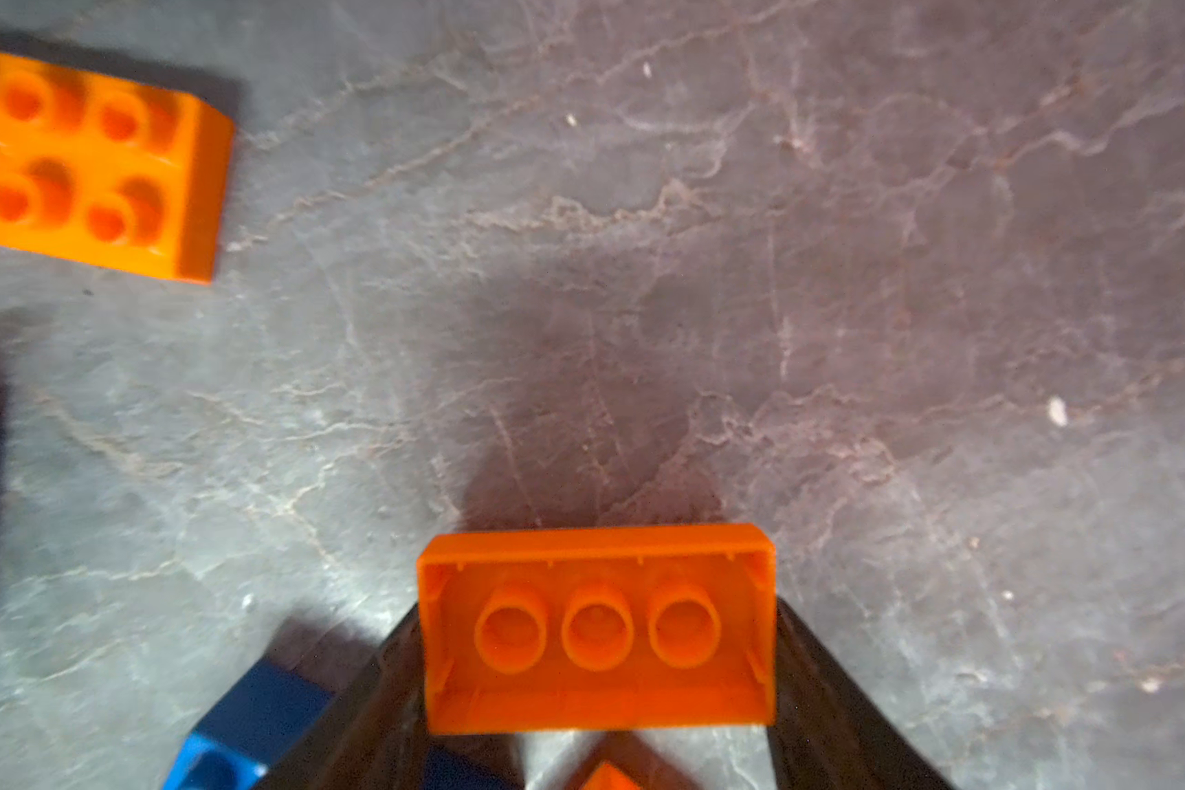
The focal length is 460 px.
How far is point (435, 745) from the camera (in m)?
0.100
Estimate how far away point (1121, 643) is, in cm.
10.6
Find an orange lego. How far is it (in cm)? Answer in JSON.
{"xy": [84, 163], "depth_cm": 8.3}
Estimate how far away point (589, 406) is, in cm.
9.8
